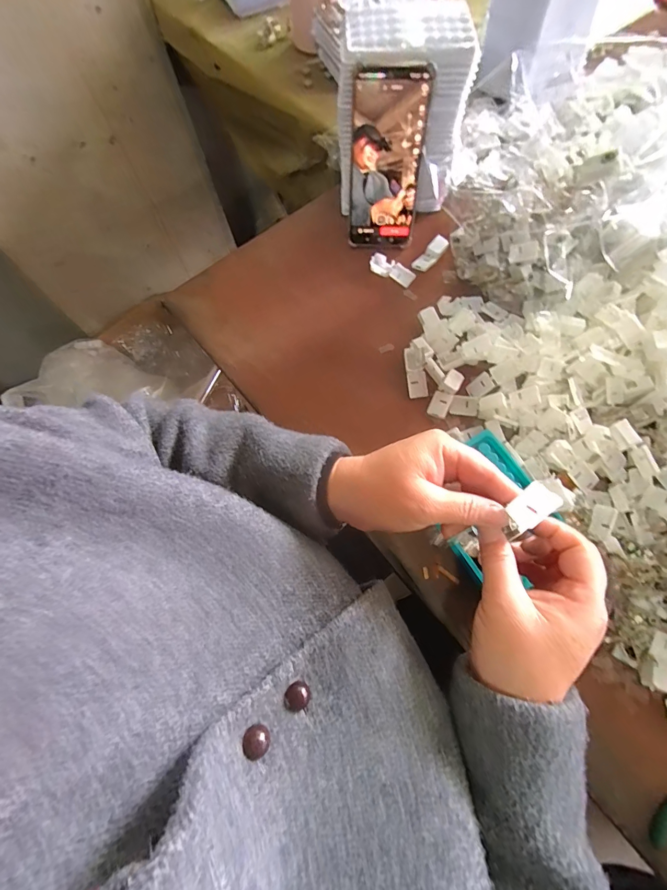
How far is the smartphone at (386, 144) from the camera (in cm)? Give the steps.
Edge pixels: (394, 66), (385, 245)
Actual size across the line of sight ≈ 19.6 cm
Size in pixels = √((394 − 385)² + (245 − 66)²) = 179 px
Focal length ≈ 380 px
Depth = focal length × actual size ÷ size in pixels = 380 × 19.6 ÷ 179 = 41.6 cm
